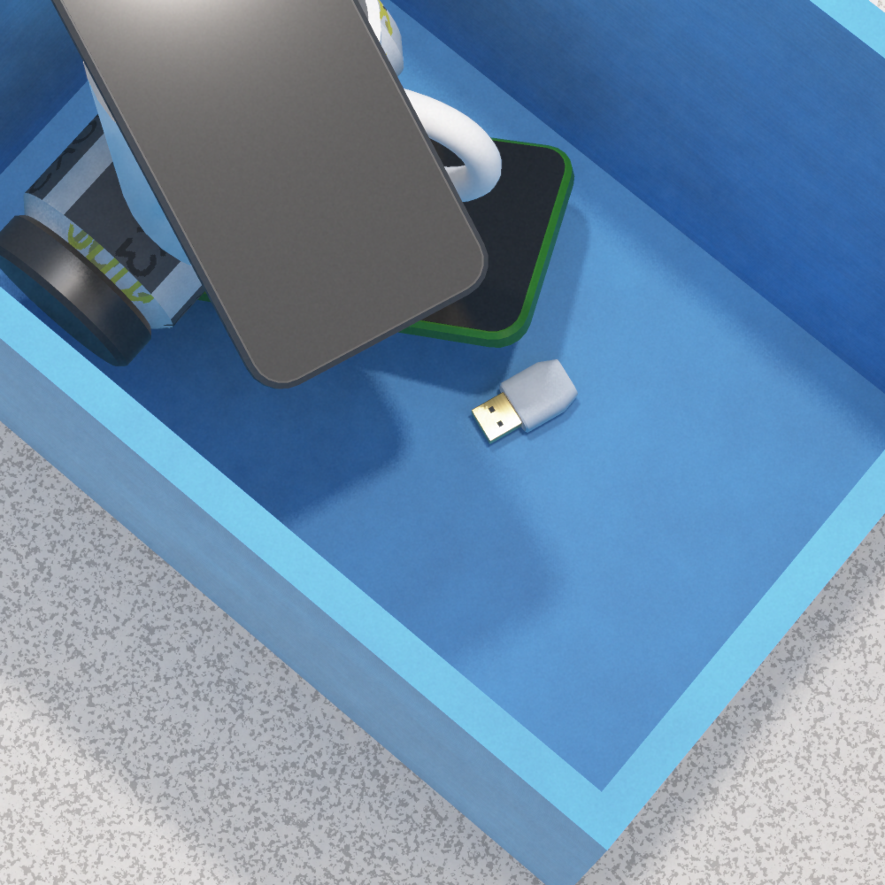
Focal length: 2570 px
(1) What depth does the camera see the plug at 527,400 at? Give it in centimetres.
Solution: 81.8
(2) What's the camera's distance to the spot at pixel 608,79? Give it in centimetres.
Solution: 77.2
(3) Does the gap between the lens and the spot at pixel 88,27 exceed 30 cm? (yes/no)
Solution: Yes
(4) Can you tell if the spot at pixel 629,768 is closer to the camera than the spot at pixel 699,876? (yes/no)
Solution: Yes
(5) How far does the camera sit from the spot at pixel 669,706? Give it in centimetres.
Solution: 80.6
(6) At what distance from the camera does the spot at pixel 596,783 appear? Give it in centimetres.
Solution: 80.1
(7) Say whether the spot at pixel 774,527 is located less than 200 cm from the camera that shot this. (yes/no)
Solution: Yes
(8) How far is the spot at pixel 669,706 from the plug at 527,400? Give it in centimetres.
Solution: 10.7
